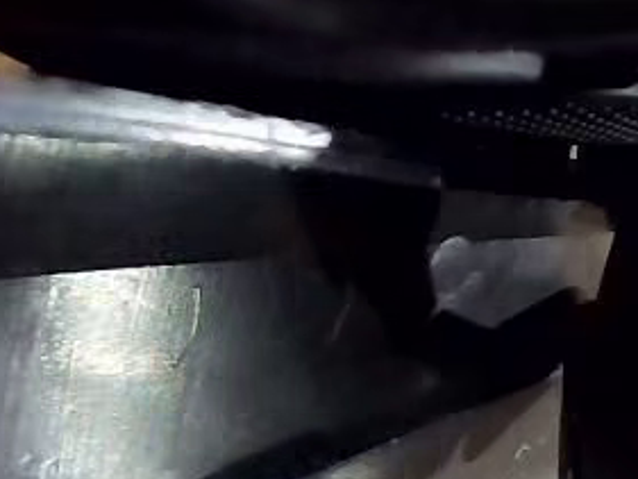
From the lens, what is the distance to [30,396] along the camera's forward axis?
0.092 metres

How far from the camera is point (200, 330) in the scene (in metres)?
0.093

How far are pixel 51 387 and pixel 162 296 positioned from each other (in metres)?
0.018

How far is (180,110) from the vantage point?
0.071 m

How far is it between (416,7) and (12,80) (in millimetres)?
34

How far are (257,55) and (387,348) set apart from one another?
4.7 centimetres

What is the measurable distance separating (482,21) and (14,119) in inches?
1.60

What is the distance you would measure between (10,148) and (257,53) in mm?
24

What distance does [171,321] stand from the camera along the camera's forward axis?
0.092 meters

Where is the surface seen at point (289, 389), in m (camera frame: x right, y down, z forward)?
(-0.004, 0.020, 0.094)

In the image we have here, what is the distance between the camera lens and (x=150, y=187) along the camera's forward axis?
0.075 m

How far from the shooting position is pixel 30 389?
3.62 inches

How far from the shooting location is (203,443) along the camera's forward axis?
0.094 m

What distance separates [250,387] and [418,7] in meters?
0.058

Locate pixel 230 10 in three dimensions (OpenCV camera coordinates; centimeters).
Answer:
(-0.6, -1.7, 5.5)

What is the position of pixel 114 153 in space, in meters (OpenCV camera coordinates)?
(-0.019, -0.008, 0.072)

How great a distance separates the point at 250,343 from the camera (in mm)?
92

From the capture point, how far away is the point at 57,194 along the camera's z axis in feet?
0.236
